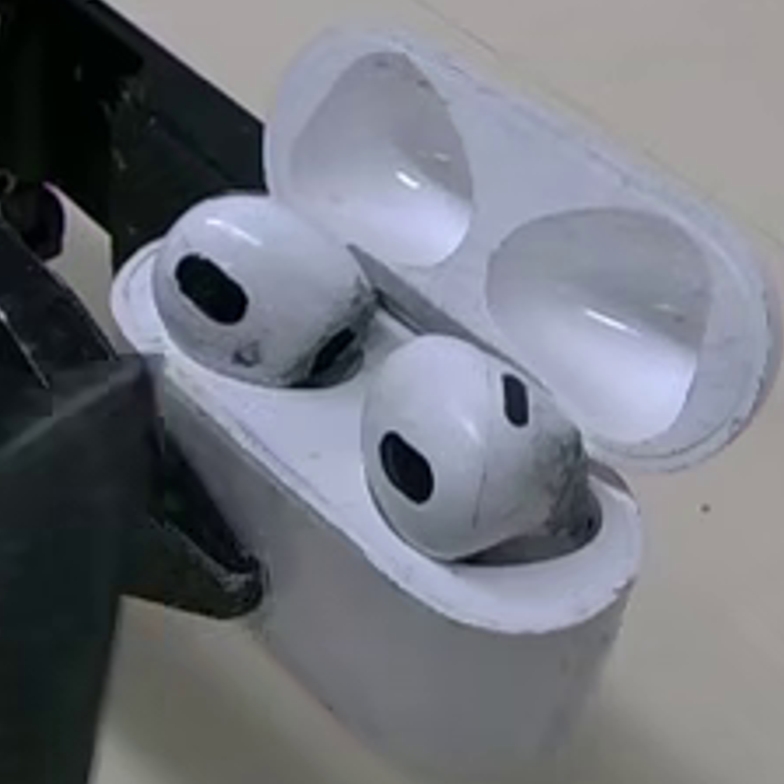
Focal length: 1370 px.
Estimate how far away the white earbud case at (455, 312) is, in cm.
11.0
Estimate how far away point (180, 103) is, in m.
0.149
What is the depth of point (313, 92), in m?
0.115
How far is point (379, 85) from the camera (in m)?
0.112
